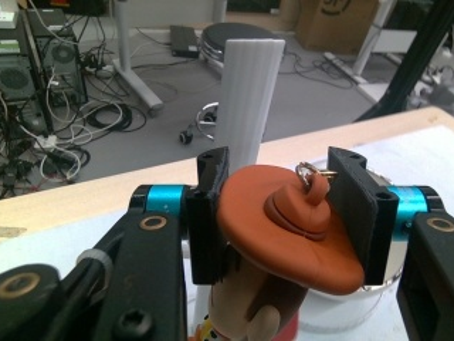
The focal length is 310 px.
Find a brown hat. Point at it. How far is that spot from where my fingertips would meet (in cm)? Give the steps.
Where the fingertips would meet: pixel (277, 190), depth ≈ 11.4 cm
Brown hat: pixel (281, 225), depth ≈ 8.2 cm
Ahead = object depth - fingertip depth = 8.2 - 11.4 = -3.2 cm
Right of the fingertips ≈ -0.2 cm
Down from the fingertips ≈ 0.7 cm
Straight-line distance = √(ahead² + right² + down²) = √((-3.2)² + (-0.2)² + 0.7²) = 3.3 cm
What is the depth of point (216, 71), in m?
2.02
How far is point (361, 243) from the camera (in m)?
0.08
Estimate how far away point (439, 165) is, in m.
0.54
